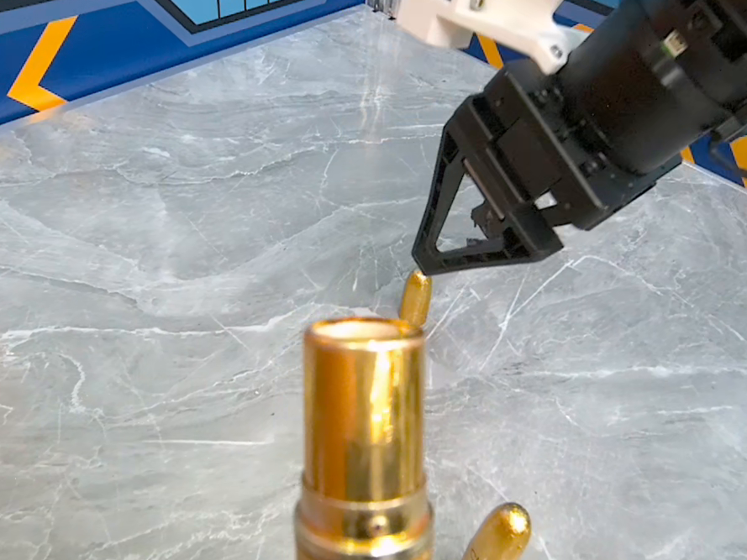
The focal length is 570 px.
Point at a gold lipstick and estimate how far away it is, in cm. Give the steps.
Location: (362, 527)
Endpoints: (297, 557), (431, 557)
Apparent size = 431 - 297 = 134 px
Real size ≈ 1.7 cm
Distance = focal length · real size / apparent size = 570 · 1.7 / 134 = 7.2 cm
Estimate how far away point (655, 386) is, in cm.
36.4
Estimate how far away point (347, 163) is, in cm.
49.5
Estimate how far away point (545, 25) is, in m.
0.25
